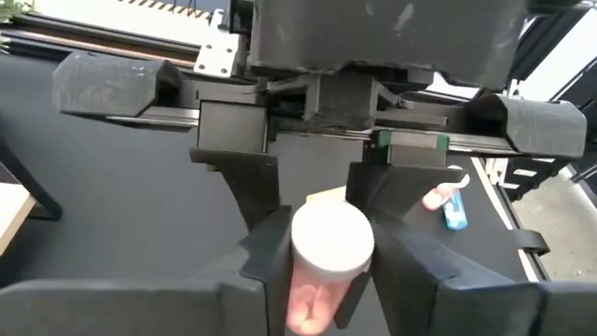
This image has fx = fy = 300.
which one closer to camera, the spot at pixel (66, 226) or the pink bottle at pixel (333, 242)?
pink bottle at pixel (333, 242)

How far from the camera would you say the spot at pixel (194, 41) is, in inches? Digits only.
19

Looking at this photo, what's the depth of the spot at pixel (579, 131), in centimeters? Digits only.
11

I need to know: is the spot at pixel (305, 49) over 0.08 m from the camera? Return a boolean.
false

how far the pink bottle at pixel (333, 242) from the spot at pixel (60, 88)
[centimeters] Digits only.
10

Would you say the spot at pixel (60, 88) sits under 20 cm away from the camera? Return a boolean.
true

